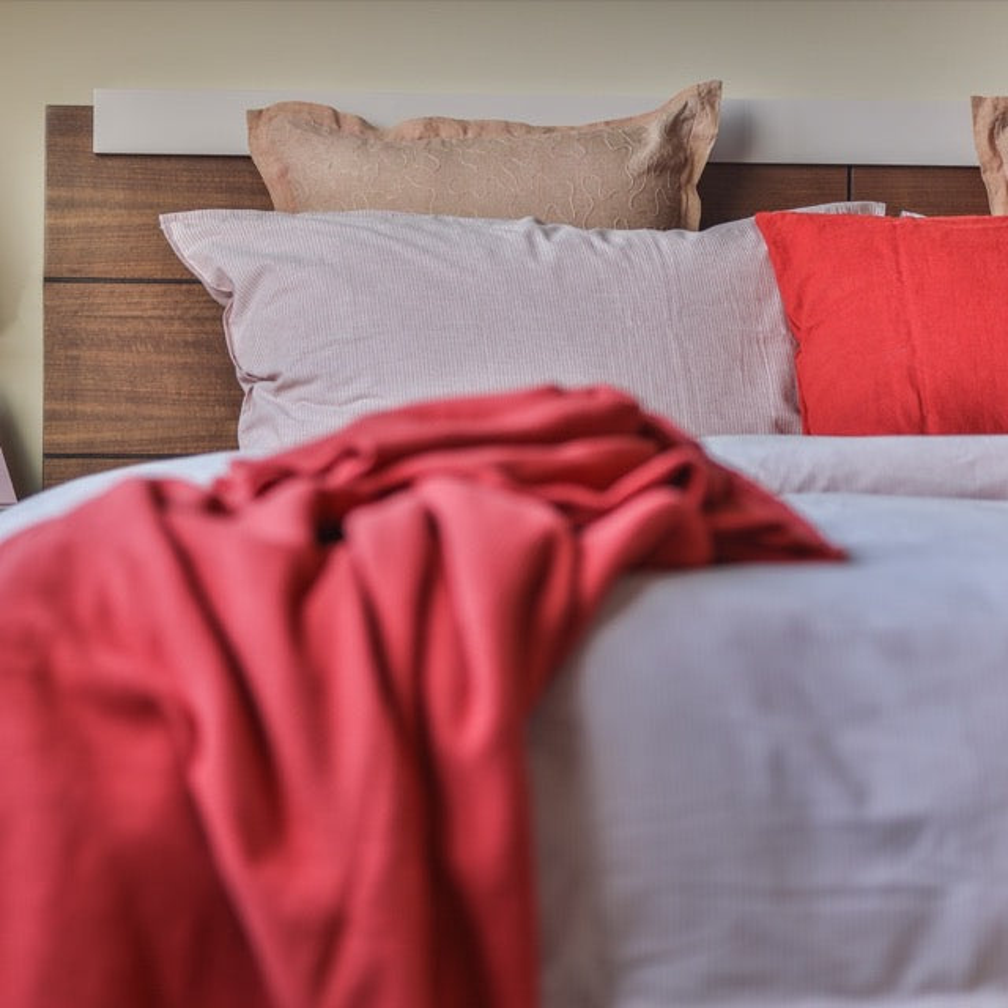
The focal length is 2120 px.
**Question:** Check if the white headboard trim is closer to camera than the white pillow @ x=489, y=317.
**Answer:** no

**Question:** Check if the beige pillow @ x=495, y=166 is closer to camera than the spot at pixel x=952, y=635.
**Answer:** no

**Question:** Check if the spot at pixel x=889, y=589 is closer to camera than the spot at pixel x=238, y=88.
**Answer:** yes

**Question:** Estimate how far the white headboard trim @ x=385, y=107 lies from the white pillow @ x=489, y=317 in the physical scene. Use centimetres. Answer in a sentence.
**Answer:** It comes to 49 centimetres.

